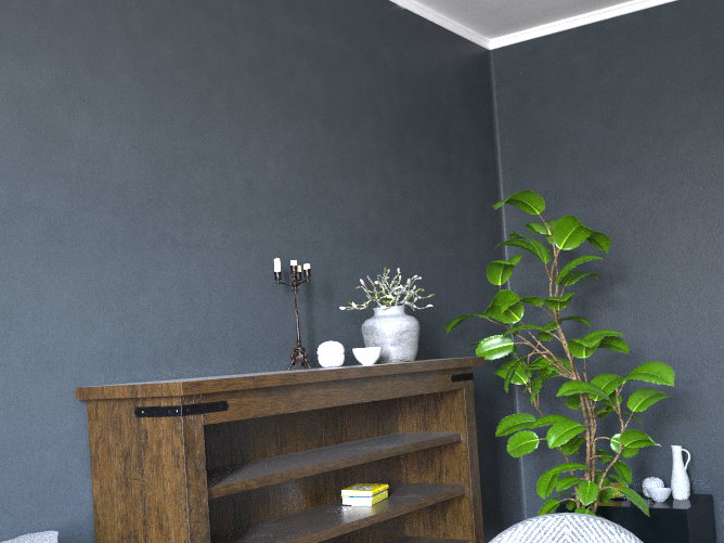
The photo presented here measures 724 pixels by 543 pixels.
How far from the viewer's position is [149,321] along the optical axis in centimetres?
322

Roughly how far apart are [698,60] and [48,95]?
11.5 ft

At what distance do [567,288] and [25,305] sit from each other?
11.2 ft

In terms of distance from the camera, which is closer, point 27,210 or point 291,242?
point 27,210

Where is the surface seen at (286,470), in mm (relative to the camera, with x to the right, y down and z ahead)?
(-249, 659, 3137)

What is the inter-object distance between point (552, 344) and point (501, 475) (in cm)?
80

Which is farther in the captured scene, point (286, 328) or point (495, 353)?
point (495, 353)

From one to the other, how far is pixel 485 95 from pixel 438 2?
2.50 ft

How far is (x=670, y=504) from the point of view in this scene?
470cm

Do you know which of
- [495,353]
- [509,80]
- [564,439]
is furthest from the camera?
[509,80]

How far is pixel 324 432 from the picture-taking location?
393 centimetres

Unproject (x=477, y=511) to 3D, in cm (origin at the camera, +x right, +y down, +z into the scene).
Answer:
(50, 104, 416)

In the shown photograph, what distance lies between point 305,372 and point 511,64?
316 centimetres

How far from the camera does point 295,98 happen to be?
4082 millimetres

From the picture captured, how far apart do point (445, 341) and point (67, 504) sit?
2.53 meters

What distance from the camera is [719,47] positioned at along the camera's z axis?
509 centimetres

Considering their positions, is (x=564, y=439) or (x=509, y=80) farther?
(x=509, y=80)

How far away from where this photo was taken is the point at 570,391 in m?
4.08

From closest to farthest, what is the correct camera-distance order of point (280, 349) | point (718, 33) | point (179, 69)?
point (179, 69) < point (280, 349) < point (718, 33)

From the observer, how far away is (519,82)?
5676 mm

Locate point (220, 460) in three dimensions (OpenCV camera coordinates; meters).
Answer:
(-0.50, 0.67, 3.38)

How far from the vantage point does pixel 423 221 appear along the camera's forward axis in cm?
490

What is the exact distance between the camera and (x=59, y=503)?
282 centimetres
